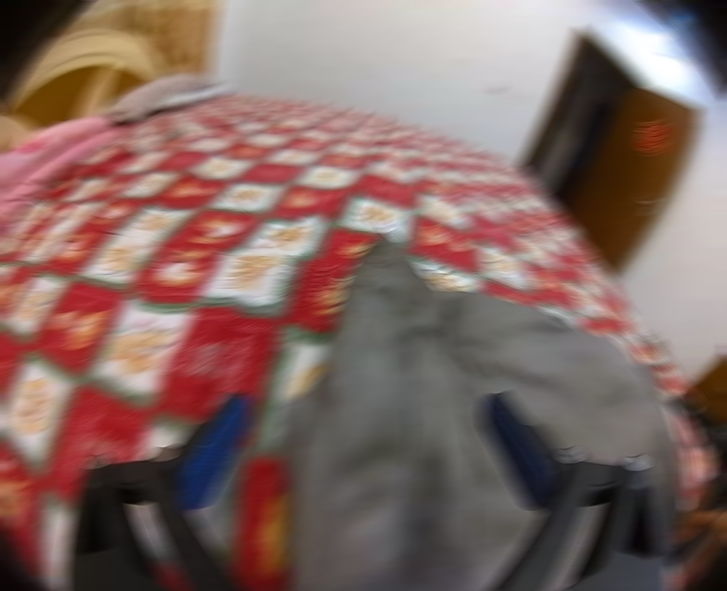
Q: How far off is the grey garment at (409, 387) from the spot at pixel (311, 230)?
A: It comes to 0.195 m.
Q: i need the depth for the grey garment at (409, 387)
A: About 0.168 m from the camera.
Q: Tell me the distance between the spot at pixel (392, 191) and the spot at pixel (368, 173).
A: Around 0.064 m.
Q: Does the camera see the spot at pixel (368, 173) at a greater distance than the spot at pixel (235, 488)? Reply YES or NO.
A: YES
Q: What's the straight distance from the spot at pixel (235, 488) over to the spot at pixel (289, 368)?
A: Around 0.084 m, point to point.
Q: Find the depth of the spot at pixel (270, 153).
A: About 0.420 m from the camera.
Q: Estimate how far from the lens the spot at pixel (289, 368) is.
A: 0.177 m or so.
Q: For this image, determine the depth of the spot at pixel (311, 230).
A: Somewhere near 0.284 m.
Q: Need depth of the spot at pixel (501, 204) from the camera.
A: Estimated at 0.518 m.
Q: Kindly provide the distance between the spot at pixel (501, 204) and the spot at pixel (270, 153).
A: Around 0.467 m.
